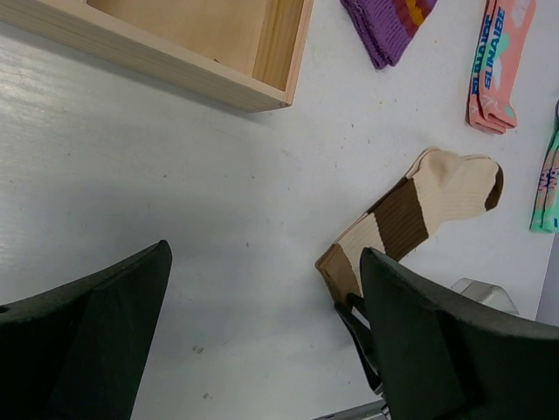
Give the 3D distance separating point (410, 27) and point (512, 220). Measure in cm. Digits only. 37.8
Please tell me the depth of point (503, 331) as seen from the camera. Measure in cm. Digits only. 6.2
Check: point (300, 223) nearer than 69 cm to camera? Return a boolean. true
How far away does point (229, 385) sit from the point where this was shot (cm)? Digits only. 26.9
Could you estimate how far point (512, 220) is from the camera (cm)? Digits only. 53.2
